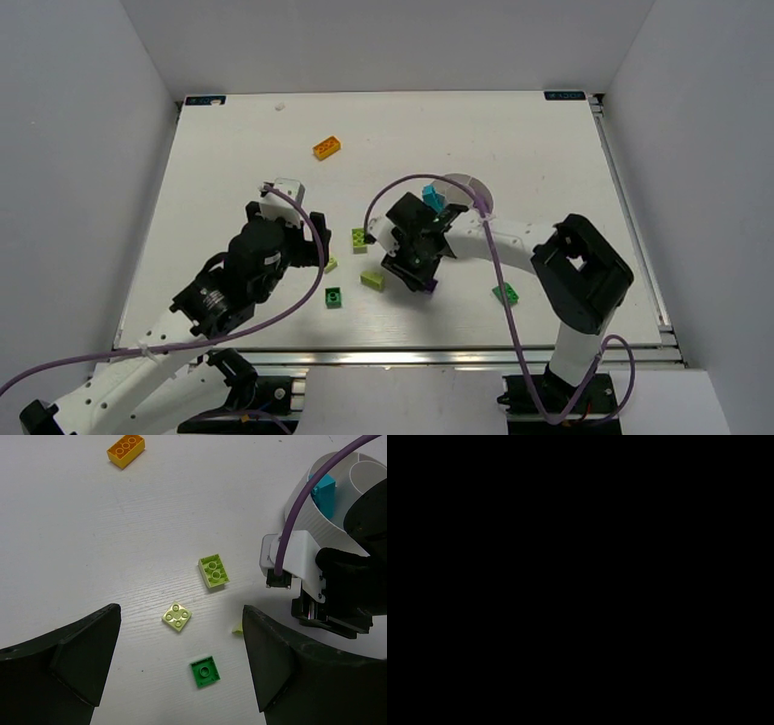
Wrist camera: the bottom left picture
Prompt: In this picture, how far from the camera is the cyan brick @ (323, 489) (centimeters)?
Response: Around 30.0 centimeters.

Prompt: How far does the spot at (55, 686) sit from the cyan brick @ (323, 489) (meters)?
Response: Around 0.346 meters.

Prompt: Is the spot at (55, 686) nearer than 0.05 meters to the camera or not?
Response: No.

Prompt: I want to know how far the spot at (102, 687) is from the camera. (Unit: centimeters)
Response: Around 12.2 centimeters.

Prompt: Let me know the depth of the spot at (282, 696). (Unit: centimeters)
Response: Around 8.4 centimeters.

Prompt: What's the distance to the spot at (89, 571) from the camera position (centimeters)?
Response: Around 36.1 centimeters.

